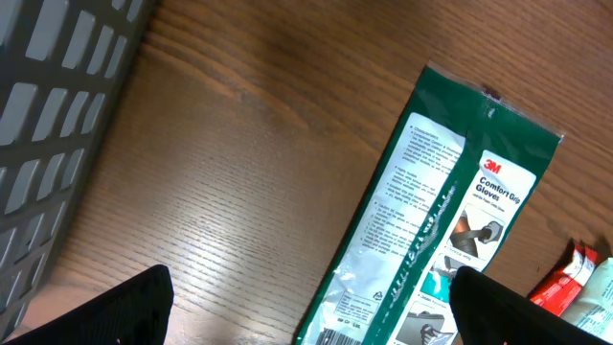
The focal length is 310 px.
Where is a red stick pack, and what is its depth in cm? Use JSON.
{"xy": [566, 278], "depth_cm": 28.3}
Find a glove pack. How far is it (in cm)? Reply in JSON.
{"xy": [441, 220], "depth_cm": 25.7}
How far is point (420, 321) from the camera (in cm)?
26.6
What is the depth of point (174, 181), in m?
0.243
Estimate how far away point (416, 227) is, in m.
0.257
